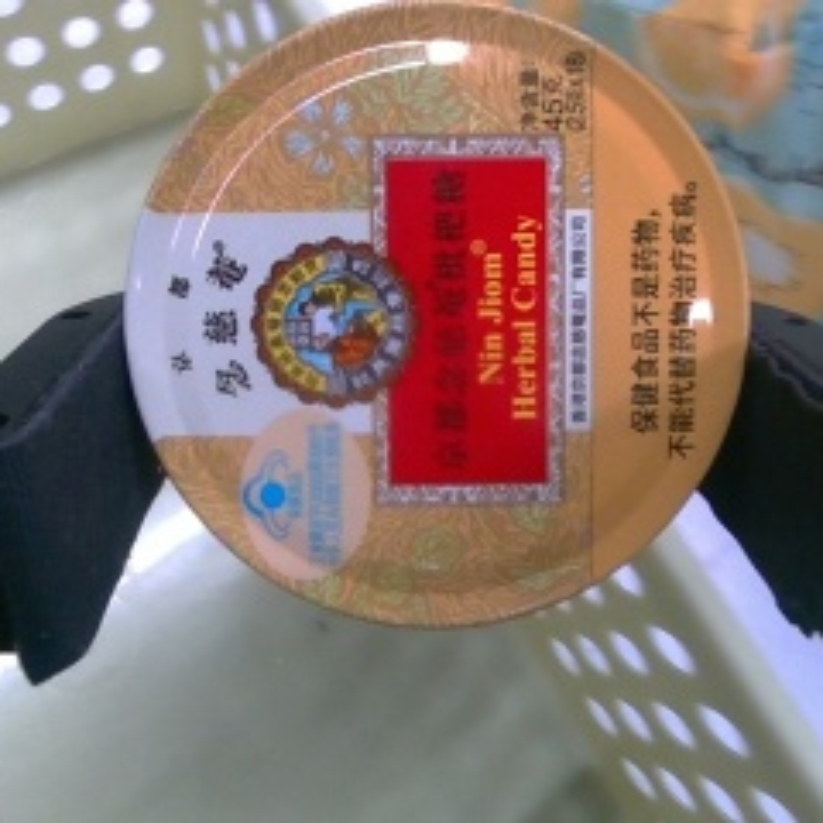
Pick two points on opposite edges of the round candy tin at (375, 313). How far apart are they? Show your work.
Actual size ≈ 6.3 cm
Opposite edges: (128, 313), (745, 313)
Size in pixels = 745 - 128 = 617 px
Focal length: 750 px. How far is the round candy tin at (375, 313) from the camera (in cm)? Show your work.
Depth = focal length * actual size / size in pixels = 750 * 6.3 / 617 = 7.7 cm
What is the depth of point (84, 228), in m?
0.214
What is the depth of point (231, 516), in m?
0.077
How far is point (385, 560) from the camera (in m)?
0.077
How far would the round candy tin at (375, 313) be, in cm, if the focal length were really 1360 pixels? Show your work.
Depth = focal length * actual size / size in pixels = 1360 * 6.3 / 617 = 13.9 cm
